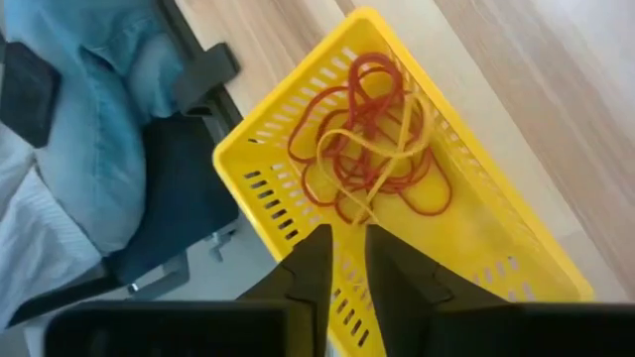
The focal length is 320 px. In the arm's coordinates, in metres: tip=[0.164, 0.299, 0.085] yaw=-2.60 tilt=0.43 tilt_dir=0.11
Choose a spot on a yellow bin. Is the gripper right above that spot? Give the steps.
Yellow bin: pixel (488, 239)
Spot straight below the gripper: (398, 185)
Gap right in the image ≈ 0.052 m
Gap up in the image ≈ -0.029 m
Image right, in the arm's axes = (cos(yaw), sin(yaw)) = (cos(-2.60), sin(-2.60)) = (-0.857, -0.516)
Image up, in the arm's axes = (-sin(yaw), cos(yaw)) = (0.516, -0.857)
Move = gap right × image right + gap up × image up = 0.052 × (-0.857, -0.516) + (-0.029) × (0.516, -0.857) = (-0.060, -0.002) m
New position = tip + move = (0.164, 0.299) + (-0.060, -0.002) = (0.104, 0.297) m
Distance to move = √((-0.060)² + (-0.002)²) = 0.060 m
Lined up (within 0.02 m)? 0.060 ≥ 0.02, so no
